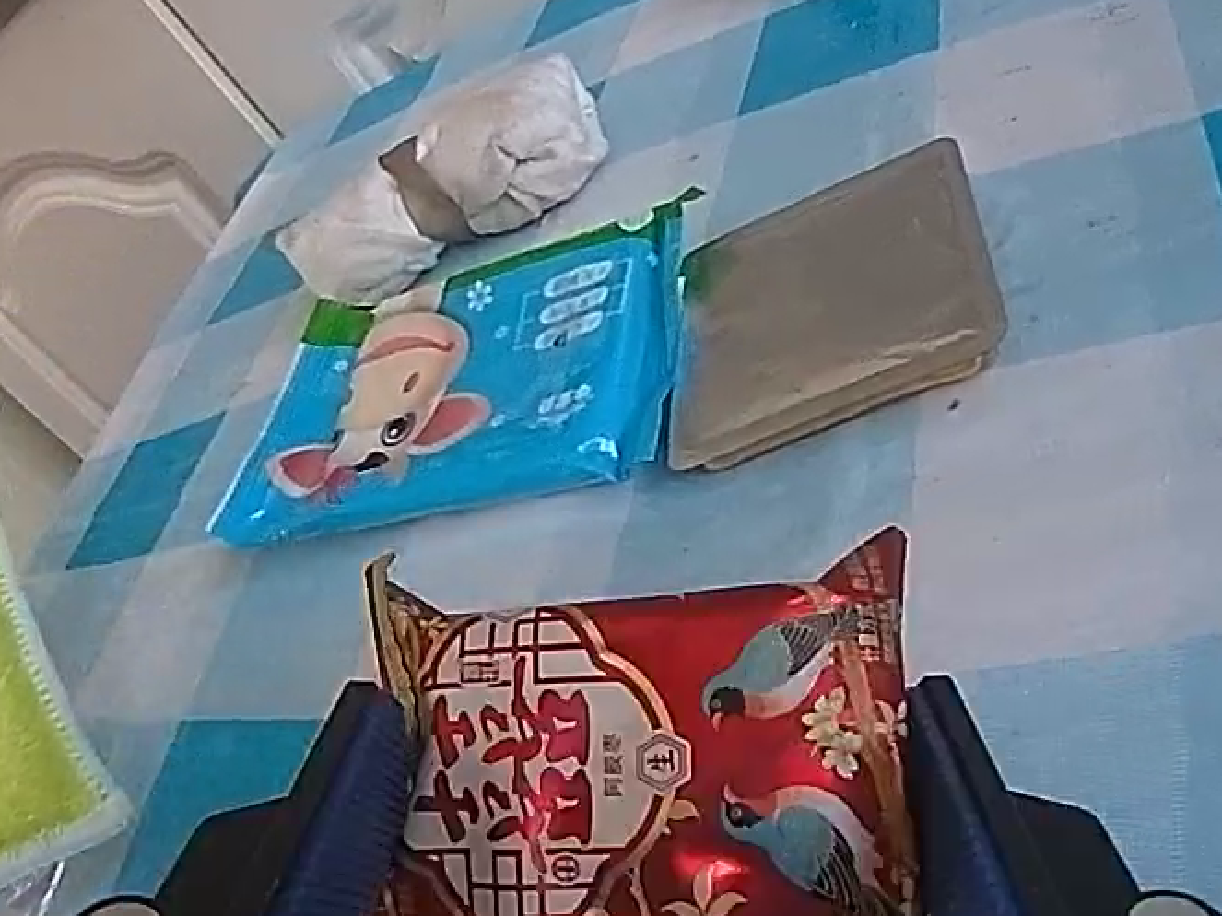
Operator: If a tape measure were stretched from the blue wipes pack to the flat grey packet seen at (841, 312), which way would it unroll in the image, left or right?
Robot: right
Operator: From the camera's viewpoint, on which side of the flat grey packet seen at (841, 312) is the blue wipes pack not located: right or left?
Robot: right
